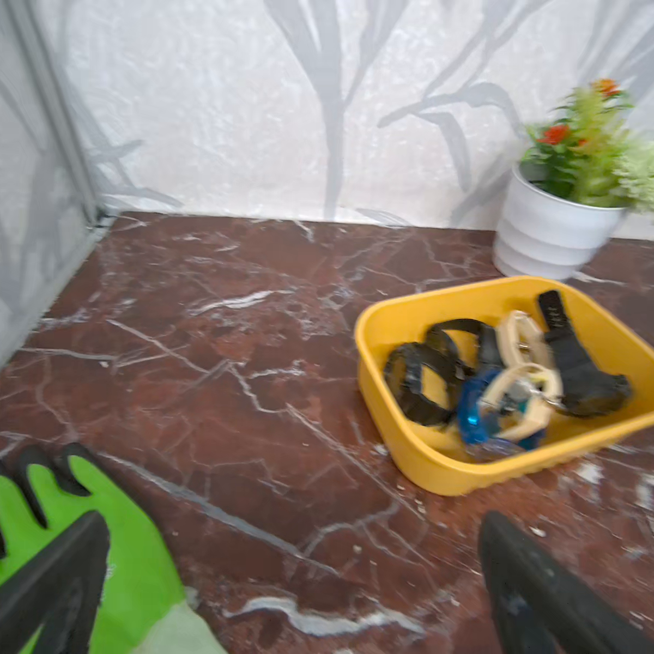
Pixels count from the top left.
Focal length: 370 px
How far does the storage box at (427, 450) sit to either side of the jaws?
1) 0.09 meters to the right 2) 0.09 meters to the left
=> 1
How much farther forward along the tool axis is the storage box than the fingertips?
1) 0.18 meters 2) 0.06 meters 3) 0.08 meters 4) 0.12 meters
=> 4
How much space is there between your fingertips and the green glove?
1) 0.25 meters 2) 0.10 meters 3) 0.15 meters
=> 1
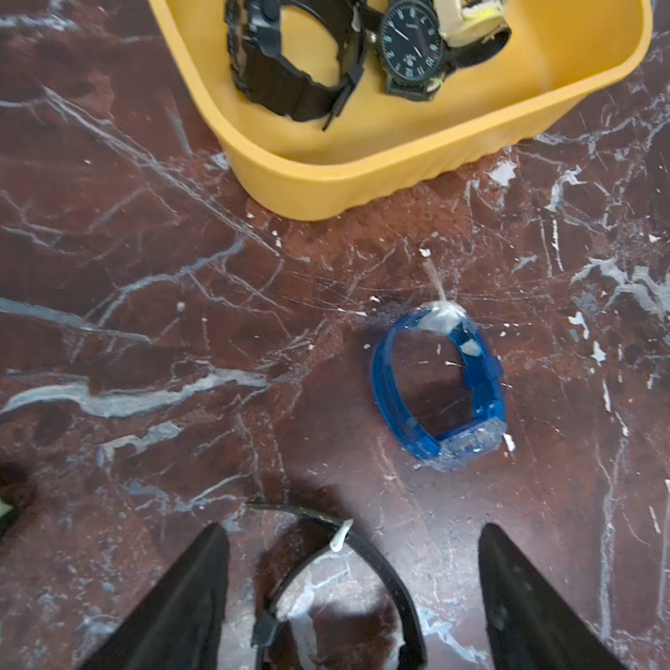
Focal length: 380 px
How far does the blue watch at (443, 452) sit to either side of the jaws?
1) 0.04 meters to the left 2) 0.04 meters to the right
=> 2
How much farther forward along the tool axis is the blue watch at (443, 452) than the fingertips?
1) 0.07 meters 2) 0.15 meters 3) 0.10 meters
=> 1
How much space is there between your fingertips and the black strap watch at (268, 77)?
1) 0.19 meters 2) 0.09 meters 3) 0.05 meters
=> 1
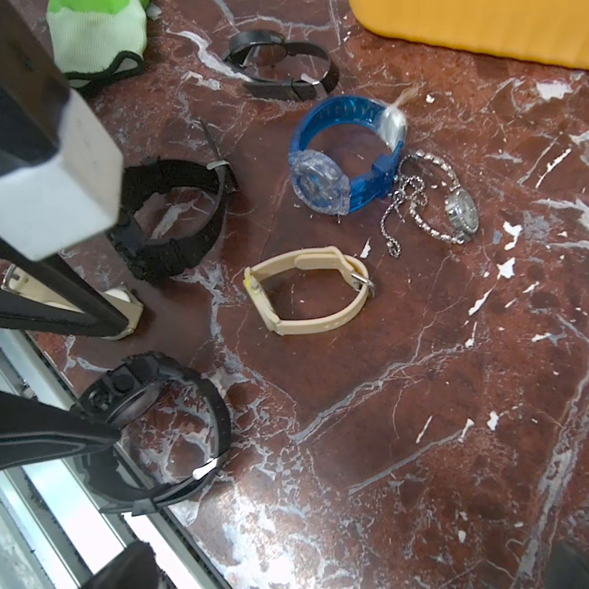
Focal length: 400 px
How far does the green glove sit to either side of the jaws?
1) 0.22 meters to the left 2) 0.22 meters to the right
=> 1
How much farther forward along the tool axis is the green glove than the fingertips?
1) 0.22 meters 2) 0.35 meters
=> 2
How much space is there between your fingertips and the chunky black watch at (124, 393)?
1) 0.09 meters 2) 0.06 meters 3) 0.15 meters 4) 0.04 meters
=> 3
